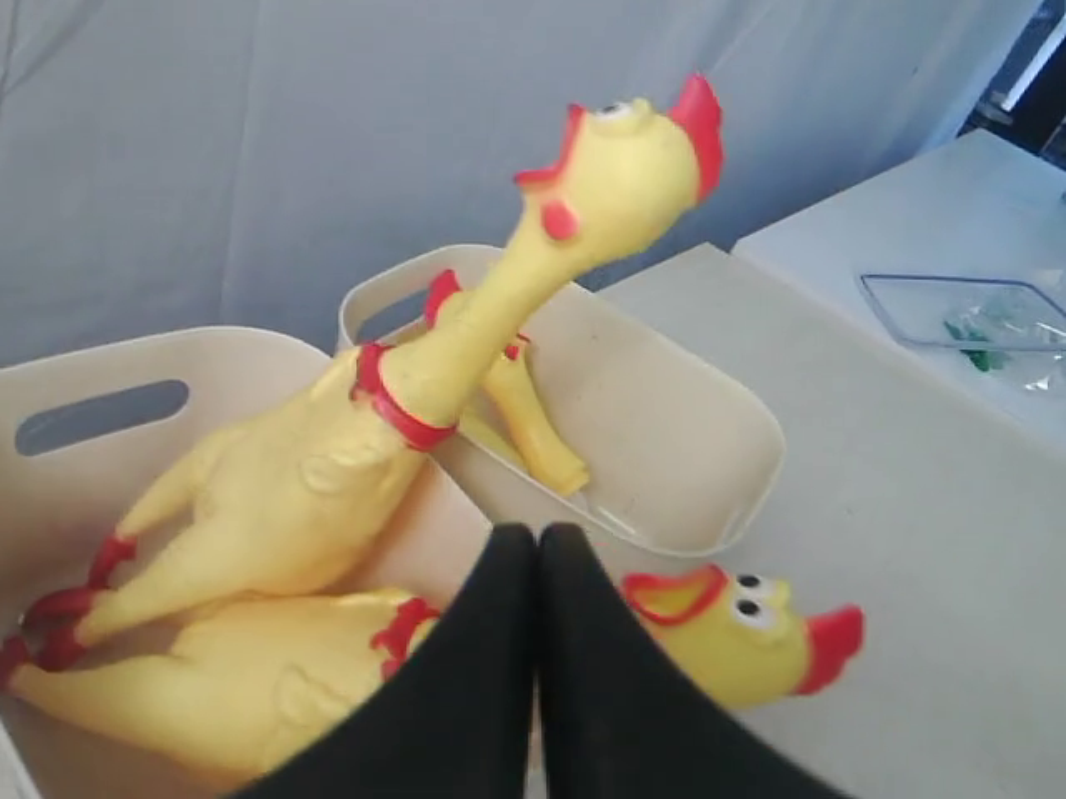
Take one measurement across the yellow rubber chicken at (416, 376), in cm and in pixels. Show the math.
Actual size ≈ 30.6 cm
Edges: (142, 624), (718, 106)
Size in pixels = sqrt((718 - 142)^2 + (624 - 106)^2) = 775 px
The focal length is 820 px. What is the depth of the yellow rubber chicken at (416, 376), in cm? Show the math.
Depth = focal length * actual size / size in pixels = 820 * 30.6 / 775 = 32.4 cm
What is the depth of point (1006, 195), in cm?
155.9
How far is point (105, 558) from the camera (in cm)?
40.7
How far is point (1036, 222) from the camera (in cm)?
146.5
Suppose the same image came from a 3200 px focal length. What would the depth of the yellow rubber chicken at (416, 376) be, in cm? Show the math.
Depth = focal length * actual size / size in pixels = 3200 * 30.6 / 775 = 126.3 cm
